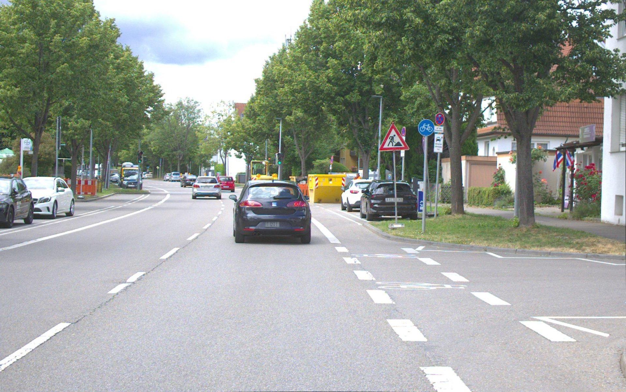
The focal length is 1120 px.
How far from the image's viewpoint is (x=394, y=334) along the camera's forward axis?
1102 cm

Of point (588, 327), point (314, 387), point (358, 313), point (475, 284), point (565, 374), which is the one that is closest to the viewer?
point (314, 387)

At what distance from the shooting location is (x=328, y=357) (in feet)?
31.2

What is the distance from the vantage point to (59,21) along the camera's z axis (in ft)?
158

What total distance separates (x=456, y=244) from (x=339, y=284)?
9260mm

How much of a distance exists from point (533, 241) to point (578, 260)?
3553 mm

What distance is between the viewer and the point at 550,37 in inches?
1010

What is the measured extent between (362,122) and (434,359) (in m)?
58.2

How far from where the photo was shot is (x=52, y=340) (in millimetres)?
10282

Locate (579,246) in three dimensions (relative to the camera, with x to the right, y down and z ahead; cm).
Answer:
(579, 116, 2404)

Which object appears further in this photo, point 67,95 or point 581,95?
point 67,95

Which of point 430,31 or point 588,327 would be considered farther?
point 430,31

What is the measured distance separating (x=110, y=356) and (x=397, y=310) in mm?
4476

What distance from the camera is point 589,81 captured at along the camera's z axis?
26.3 meters

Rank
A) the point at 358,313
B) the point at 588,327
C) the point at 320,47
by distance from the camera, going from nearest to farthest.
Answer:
the point at 588,327 → the point at 358,313 → the point at 320,47

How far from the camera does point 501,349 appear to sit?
10.1m

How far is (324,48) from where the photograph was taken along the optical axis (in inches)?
2602

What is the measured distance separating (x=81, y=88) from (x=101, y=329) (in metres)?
40.3

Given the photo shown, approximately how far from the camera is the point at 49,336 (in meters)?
10.6

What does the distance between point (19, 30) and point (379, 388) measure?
137 ft

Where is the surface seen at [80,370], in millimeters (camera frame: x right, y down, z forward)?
(-1799, 1382, 8733)

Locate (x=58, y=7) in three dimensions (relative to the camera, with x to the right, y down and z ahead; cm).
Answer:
(-1094, -796, 4850)

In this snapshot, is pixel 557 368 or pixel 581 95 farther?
pixel 581 95
